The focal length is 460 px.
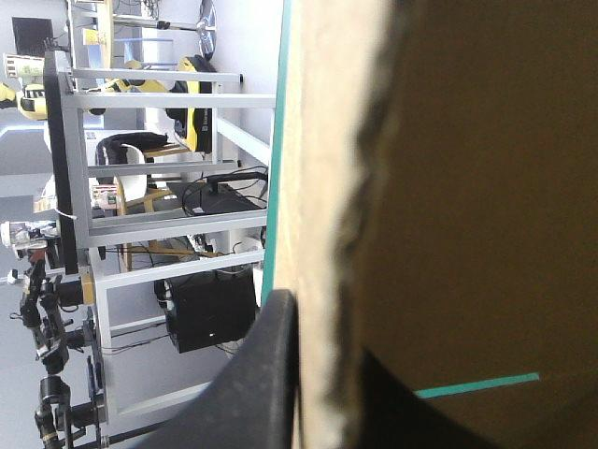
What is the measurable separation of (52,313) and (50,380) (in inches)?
13.36

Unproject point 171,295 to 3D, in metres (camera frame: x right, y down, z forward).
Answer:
(-0.640, 0.484, 2.388)

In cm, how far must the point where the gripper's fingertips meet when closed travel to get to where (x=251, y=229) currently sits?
217.6

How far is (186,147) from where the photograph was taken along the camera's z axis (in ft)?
11.46

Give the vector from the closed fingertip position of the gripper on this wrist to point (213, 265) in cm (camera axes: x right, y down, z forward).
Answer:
(-34.8, 23.9, 183.2)

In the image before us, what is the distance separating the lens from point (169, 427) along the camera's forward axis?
0.209 ft

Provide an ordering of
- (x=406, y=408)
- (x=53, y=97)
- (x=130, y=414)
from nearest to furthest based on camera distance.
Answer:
(x=406, y=408) < (x=53, y=97) < (x=130, y=414)

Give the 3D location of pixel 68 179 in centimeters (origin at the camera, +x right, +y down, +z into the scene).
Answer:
(-80.6, -7.9, 165.5)

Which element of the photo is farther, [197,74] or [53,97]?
[197,74]

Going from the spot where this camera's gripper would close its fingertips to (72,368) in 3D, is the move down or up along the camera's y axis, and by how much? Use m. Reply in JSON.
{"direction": "down", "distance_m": 0.786}

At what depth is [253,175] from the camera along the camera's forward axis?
2287 mm

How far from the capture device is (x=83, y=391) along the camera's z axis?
2.22 m

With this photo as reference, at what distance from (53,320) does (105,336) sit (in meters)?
0.24

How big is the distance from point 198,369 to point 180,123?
5.813ft

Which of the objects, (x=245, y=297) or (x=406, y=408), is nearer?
(x=406, y=408)

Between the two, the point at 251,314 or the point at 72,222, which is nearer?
the point at 72,222

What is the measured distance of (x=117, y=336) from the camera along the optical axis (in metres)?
2.63

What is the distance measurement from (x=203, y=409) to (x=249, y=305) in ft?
8.45

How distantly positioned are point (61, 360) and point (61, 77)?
4.112 ft

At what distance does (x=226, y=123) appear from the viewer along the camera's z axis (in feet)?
8.31

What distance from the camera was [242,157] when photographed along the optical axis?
8.673 feet

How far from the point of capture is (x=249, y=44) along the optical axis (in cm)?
260.5

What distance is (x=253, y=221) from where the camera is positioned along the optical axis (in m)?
2.02

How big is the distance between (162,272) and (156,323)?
3.195ft

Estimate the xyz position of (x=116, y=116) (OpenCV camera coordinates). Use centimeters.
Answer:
(-182.1, -86.3, 472.3)

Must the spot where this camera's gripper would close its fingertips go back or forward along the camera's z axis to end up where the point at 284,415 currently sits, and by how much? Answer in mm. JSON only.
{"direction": "back", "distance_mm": 52}

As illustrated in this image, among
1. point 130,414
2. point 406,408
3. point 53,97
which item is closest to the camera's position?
point 406,408
